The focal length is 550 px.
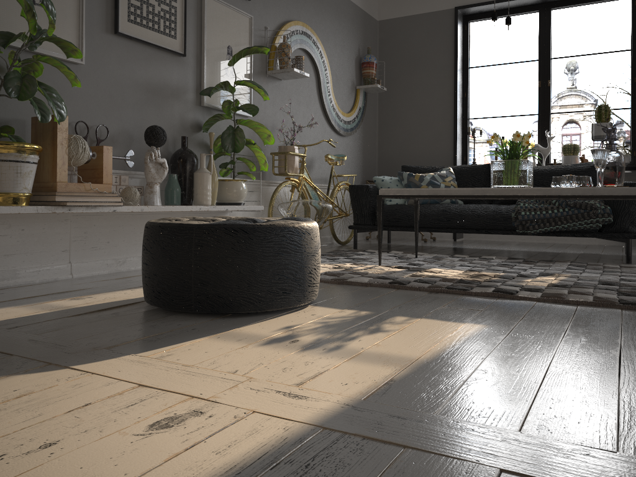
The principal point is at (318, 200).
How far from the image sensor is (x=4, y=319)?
1908 mm

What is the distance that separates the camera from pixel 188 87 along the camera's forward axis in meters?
3.77

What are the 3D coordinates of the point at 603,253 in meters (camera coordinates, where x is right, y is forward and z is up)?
(2.44, 4.70, -0.45)

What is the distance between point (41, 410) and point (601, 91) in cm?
3711

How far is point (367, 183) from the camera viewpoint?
6221mm

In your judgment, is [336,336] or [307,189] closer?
[336,336]

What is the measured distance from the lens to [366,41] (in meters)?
6.35

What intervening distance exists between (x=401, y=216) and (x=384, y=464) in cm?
385

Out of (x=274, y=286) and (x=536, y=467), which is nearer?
(x=536, y=467)

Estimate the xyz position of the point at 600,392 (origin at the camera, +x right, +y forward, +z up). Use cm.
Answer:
(62, 121, -42)

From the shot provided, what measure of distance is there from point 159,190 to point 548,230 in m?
2.76

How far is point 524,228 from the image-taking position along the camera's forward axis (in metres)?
4.15

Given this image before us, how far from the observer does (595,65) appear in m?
33.2

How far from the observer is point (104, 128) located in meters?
3.16

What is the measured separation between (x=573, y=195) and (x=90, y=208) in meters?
2.48

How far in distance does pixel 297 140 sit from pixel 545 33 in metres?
3.04

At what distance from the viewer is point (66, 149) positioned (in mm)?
2653

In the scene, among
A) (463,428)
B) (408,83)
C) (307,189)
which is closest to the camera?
(463,428)

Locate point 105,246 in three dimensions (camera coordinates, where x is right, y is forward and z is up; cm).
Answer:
(-123, 317, -26)

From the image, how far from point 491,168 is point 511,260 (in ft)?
2.86

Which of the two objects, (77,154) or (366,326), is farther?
(77,154)

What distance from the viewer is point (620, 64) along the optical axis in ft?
107

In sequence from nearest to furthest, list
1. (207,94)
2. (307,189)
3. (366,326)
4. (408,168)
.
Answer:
(366,326), (207,94), (307,189), (408,168)
